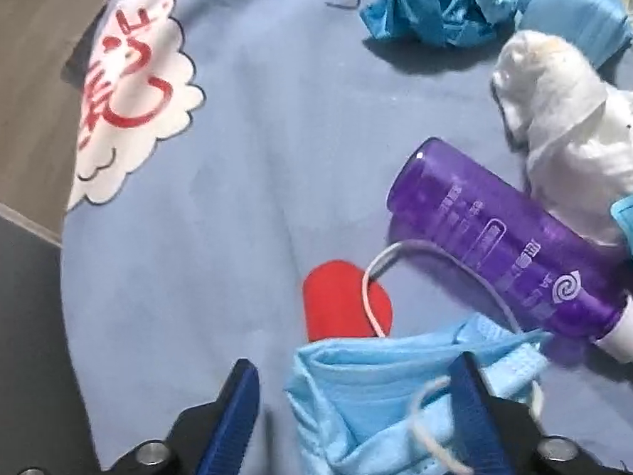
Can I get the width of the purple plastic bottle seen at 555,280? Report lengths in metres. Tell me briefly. My estimate is 0.031 metres.
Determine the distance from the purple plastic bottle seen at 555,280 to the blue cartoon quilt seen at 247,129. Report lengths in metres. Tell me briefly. The distance is about 0.139 metres.
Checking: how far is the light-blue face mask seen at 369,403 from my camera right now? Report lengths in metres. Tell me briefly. I'd estimate 0.115 metres.
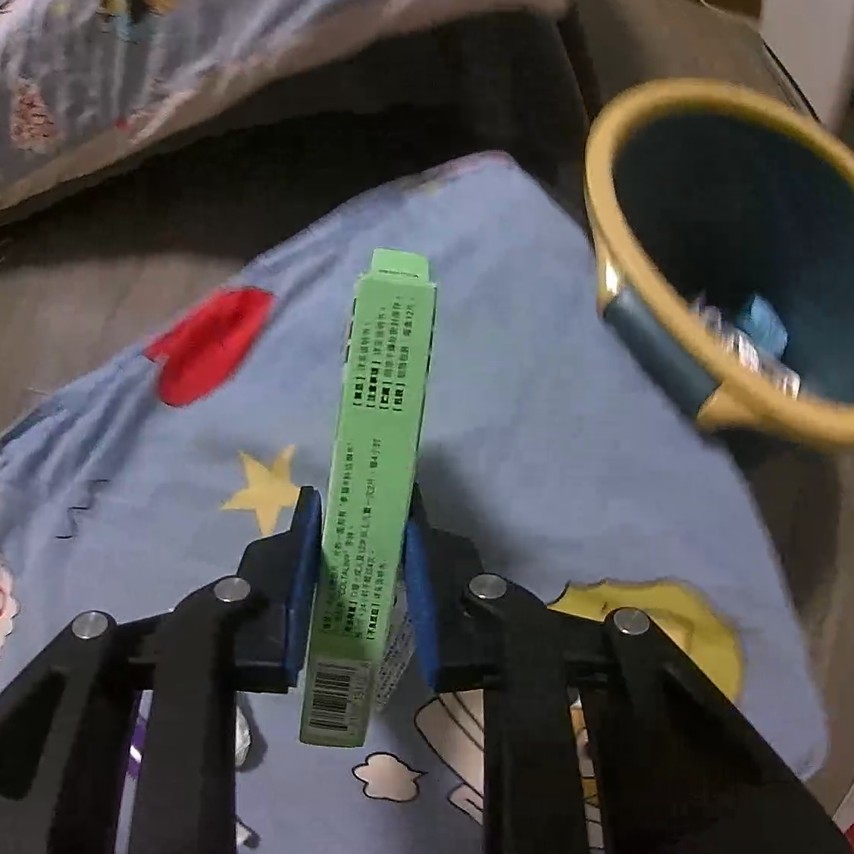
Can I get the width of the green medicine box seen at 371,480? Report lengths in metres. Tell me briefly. My estimate is 0.018 metres.
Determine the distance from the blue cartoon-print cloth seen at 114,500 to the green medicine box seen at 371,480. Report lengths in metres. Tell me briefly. The distance is about 0.233 metres.
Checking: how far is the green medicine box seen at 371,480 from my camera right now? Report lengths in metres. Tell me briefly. I'd estimate 0.101 metres.
